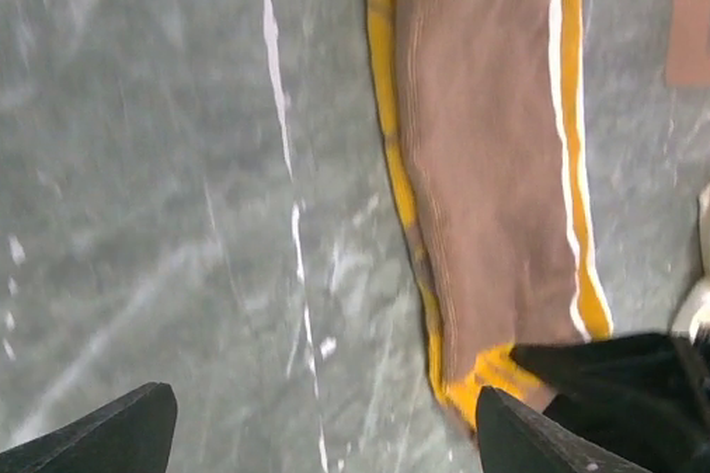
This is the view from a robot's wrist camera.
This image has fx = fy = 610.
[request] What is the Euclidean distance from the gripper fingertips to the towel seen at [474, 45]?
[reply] 18.7 cm.
